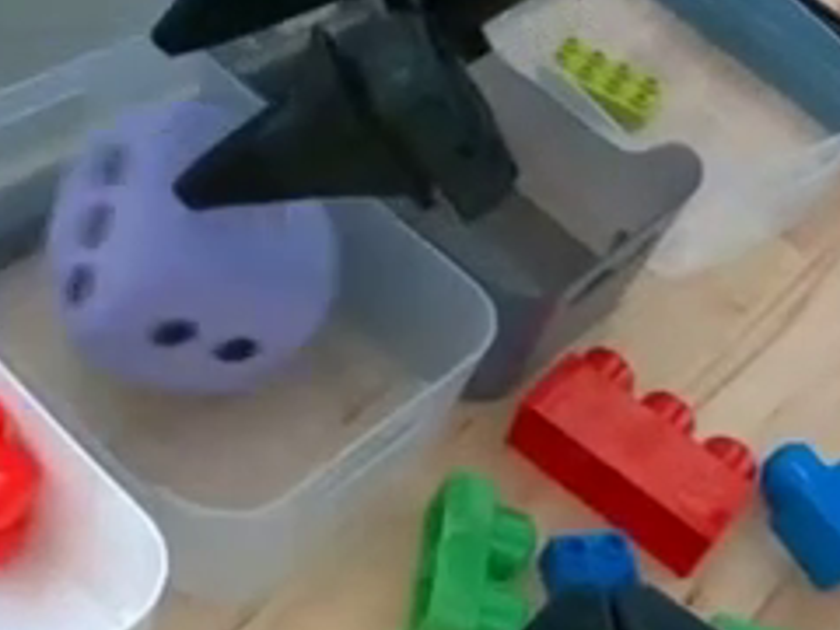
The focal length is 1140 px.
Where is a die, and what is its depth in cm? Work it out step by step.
Position in the image: (211, 267)
Endpoints: (83, 152), (283, 368)
Apparent size = sqrt((283 - 83)^2 + (368 - 152)^2) = 294 px
Real size ≈ 9.8 cm
Distance from the camera = focal length * real size / apparent size = 1140 * 9.8 / 294 = 38.0 cm
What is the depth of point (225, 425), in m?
0.454
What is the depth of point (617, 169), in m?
0.518
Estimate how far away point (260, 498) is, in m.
0.439
